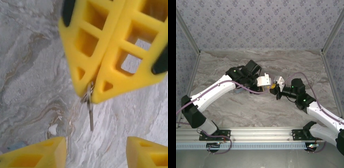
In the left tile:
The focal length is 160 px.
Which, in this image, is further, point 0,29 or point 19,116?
point 0,29

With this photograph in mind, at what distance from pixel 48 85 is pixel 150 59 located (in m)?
0.29

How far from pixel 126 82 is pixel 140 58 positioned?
0.01 metres

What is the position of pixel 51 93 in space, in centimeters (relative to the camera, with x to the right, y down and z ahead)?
(-6.6, 2.0, 32.6)

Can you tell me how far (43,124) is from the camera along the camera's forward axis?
1.055 feet

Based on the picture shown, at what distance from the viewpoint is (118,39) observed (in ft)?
0.21

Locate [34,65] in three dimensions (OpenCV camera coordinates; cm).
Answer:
(-10.4, -4.0, 34.2)

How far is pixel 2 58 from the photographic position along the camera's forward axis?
0.36m

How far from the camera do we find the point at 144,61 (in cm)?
6.1

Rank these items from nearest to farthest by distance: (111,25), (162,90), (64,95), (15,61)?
(111,25) → (162,90) → (64,95) → (15,61)

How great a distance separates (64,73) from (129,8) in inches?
10.81

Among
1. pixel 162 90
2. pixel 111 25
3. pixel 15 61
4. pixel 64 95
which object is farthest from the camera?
pixel 15 61

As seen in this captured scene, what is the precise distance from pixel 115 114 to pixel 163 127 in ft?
0.29

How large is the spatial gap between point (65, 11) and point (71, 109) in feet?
0.84

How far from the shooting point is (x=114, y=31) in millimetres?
62

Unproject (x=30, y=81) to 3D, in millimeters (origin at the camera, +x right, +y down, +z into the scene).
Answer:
(-112, -5, 339)

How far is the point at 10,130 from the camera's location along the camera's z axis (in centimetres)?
33.4

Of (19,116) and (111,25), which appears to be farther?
(19,116)

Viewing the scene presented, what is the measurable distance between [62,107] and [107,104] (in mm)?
90

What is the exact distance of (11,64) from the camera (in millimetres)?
353

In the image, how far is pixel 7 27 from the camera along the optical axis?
14.41 inches

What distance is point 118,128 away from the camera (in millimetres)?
292

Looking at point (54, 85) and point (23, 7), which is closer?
point (54, 85)
